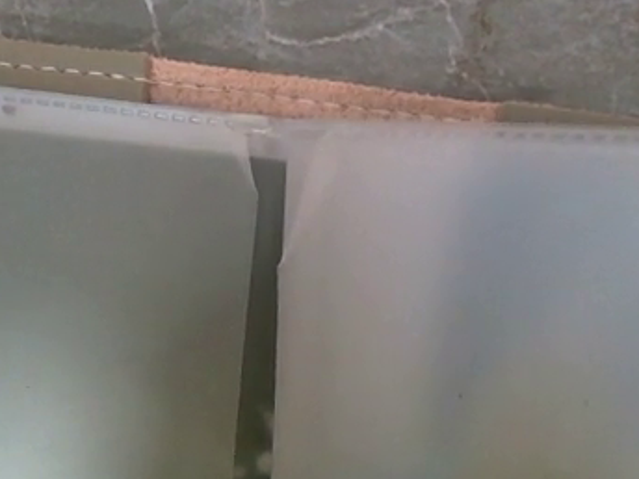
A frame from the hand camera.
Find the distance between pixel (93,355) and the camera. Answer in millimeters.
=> 95
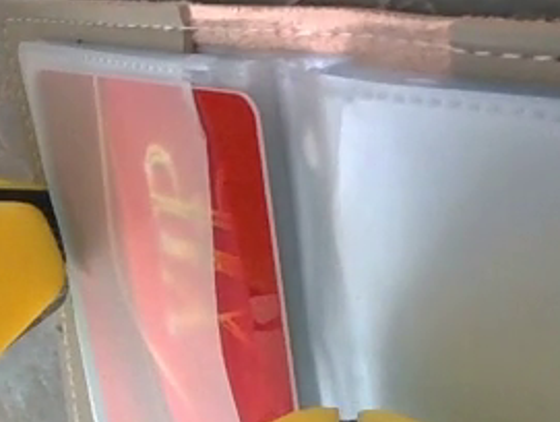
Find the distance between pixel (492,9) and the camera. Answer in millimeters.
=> 77
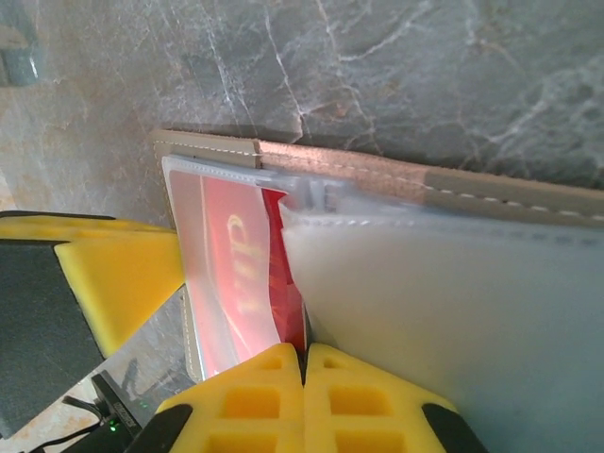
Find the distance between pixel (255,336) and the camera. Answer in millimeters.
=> 106
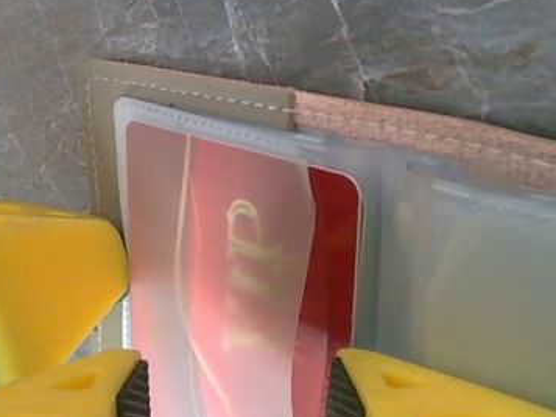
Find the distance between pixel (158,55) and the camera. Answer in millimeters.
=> 117
